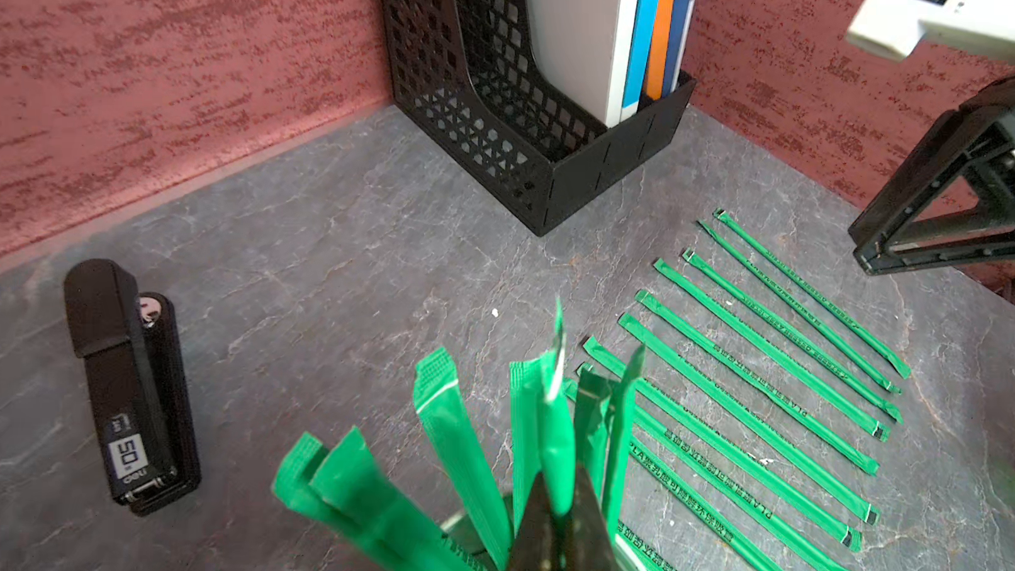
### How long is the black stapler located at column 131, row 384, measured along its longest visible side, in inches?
6.0 in.

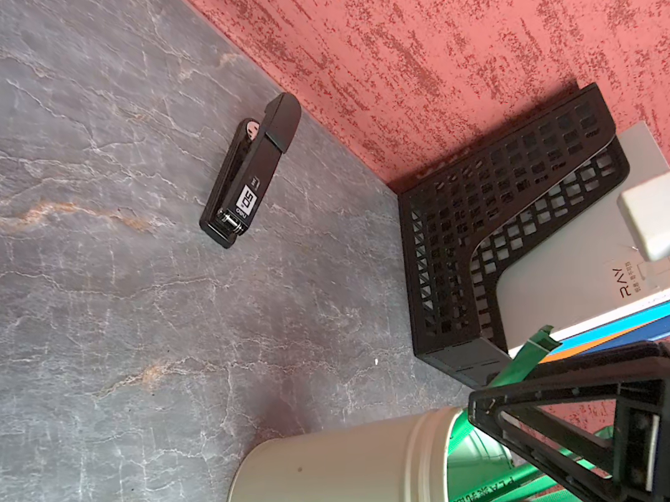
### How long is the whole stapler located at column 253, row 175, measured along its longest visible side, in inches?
5.7 in.

